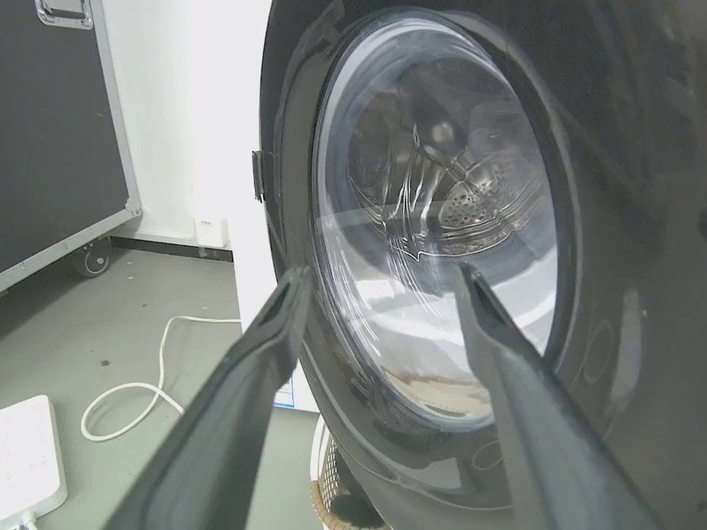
### Is there a black flight case in this image?
yes

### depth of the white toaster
no white toaster in this image

